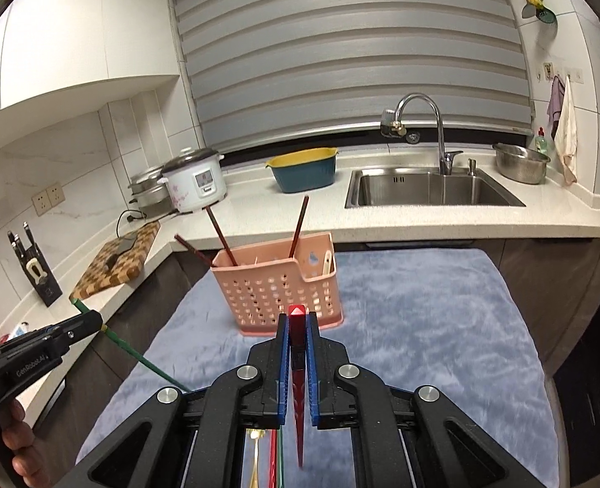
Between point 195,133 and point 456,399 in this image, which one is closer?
point 456,399

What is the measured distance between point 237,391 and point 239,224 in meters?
0.73

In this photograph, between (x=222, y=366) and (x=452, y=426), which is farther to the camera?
(x=222, y=366)

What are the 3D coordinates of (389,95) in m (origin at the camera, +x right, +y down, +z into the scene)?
(0.387, -0.648, 0.937)

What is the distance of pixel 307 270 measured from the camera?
1.414 ft

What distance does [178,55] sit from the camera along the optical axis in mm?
964

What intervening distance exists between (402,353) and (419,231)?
1.106ft

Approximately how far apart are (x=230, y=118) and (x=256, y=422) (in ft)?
4.34

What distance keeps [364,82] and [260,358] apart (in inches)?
45.93

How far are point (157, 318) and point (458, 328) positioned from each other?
812mm

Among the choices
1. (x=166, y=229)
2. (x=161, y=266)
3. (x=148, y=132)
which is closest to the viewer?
(x=161, y=266)

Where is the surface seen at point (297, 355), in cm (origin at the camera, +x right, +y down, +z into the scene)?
(-0.1, 5.2, 11.3)

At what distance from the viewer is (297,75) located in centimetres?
97.8

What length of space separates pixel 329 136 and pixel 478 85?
773 millimetres

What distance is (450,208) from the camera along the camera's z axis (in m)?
0.61

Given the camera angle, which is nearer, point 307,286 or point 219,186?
point 307,286

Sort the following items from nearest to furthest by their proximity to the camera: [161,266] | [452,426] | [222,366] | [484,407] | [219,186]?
[452,426], [484,407], [222,366], [161,266], [219,186]

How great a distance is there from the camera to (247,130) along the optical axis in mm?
1167

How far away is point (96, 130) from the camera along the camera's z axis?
921 mm

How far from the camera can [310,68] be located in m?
0.95

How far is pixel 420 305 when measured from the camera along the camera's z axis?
15.84 inches

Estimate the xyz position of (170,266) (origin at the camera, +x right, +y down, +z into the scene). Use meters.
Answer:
(-0.439, 0.072, 0.797)

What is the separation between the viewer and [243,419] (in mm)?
59
